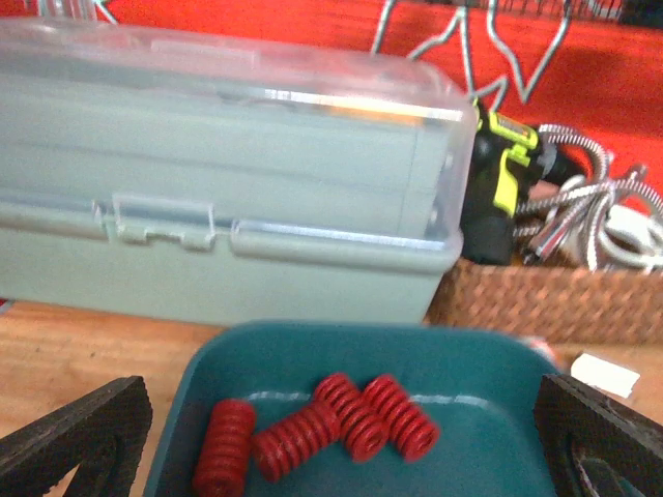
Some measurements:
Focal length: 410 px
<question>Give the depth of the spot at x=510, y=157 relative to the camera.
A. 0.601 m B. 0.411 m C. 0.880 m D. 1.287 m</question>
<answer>B</answer>
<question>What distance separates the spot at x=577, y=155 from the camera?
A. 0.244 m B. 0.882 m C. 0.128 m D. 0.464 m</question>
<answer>D</answer>
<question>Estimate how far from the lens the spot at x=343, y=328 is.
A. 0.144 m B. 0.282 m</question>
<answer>B</answer>
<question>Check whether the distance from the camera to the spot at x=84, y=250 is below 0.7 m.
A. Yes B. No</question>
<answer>A</answer>
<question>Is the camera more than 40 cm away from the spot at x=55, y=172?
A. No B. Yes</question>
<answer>A</answer>
